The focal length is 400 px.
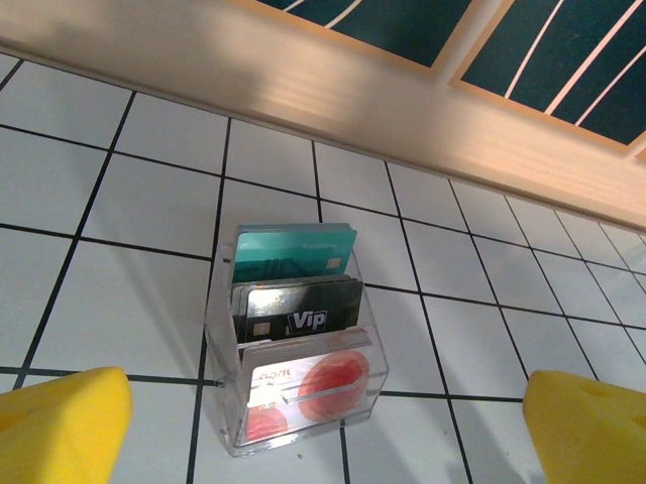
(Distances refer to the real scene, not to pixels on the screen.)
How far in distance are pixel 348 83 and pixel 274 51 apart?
9.3 cm

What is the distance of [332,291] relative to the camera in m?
0.27

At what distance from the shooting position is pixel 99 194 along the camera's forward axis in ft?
1.05

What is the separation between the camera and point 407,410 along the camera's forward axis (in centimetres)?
30.6

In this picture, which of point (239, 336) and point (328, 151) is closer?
point (239, 336)

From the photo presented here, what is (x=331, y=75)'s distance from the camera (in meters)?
0.46

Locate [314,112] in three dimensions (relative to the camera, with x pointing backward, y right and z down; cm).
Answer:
(-49.5, -0.8, -16.4)

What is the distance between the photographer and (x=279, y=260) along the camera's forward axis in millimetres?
270

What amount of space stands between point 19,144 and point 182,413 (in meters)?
0.26

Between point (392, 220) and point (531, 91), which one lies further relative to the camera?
point (531, 91)

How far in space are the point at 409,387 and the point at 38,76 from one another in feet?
1.44

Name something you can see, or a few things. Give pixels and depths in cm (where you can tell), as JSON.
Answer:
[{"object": "clear stand", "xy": [225, 403]}, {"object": "red-white card", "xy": [323, 388], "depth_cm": 25.3}, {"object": "teal card", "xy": [292, 252], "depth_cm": 27.2}, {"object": "black Vip card", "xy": [304, 314], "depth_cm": 26.8}]

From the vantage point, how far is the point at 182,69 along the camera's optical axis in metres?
0.44

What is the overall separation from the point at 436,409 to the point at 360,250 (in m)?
0.16

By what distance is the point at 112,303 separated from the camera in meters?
0.27

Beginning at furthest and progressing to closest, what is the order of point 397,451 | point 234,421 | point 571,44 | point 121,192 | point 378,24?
1. point 571,44
2. point 378,24
3. point 121,192
4. point 397,451
5. point 234,421

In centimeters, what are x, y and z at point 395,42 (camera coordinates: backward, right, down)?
(-43.7, 8.2, -22.2)

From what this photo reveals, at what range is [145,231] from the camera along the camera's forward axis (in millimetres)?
316
